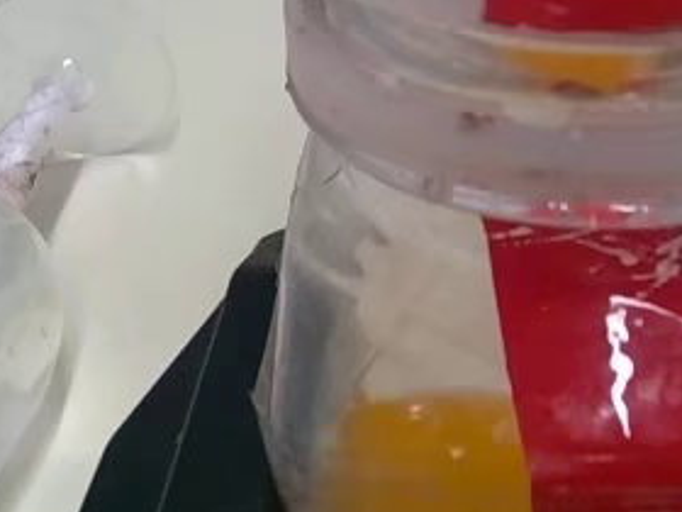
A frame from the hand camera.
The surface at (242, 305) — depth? about 7.7 centimeters
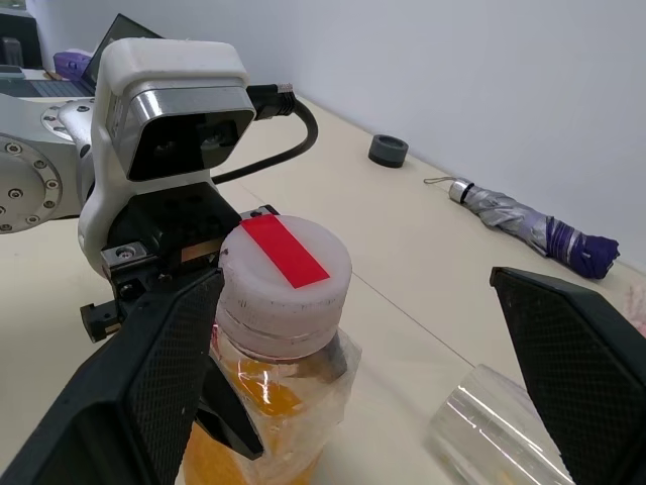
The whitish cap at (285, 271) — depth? about 12.3 centimeters
